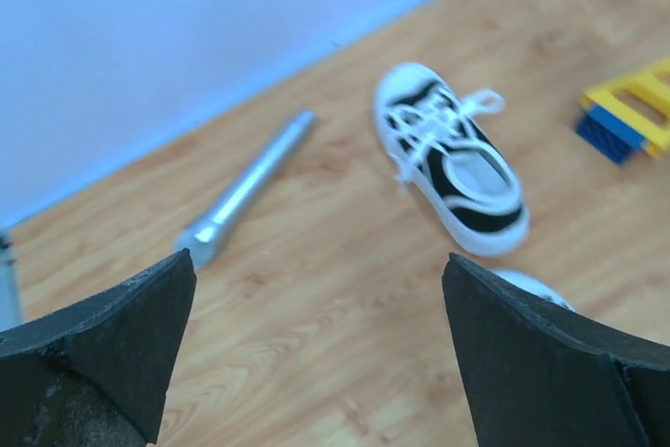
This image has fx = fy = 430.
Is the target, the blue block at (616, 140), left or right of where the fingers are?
right
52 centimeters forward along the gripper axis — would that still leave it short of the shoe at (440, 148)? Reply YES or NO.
NO
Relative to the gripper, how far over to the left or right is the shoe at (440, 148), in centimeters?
right: 11.7 centimeters
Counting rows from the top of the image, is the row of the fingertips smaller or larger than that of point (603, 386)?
smaller
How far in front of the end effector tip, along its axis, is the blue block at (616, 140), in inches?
around 10.1 inches
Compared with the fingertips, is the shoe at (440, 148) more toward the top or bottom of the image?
top
